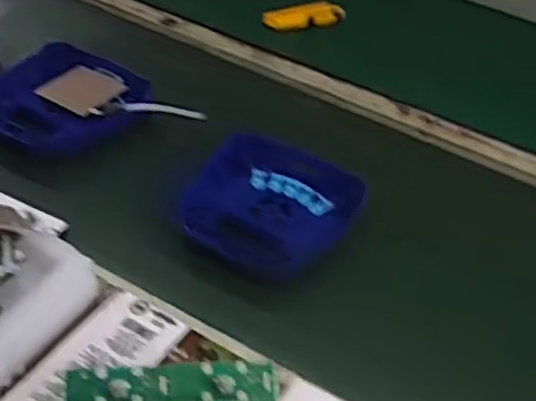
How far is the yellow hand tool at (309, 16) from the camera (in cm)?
102.5
